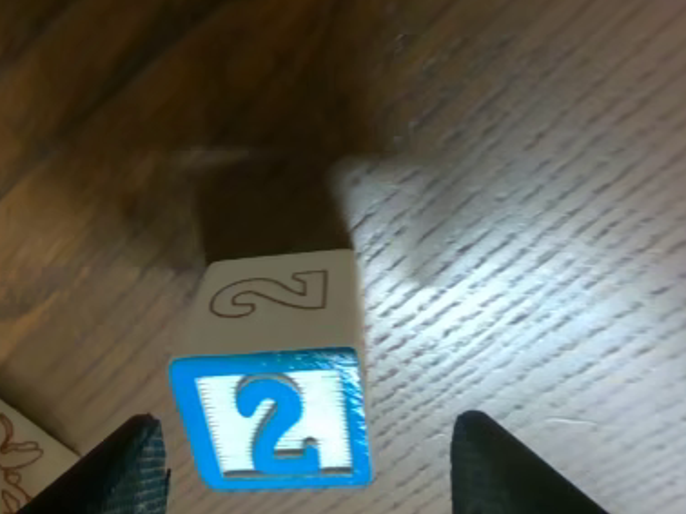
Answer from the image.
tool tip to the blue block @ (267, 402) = 1.2 centimetres
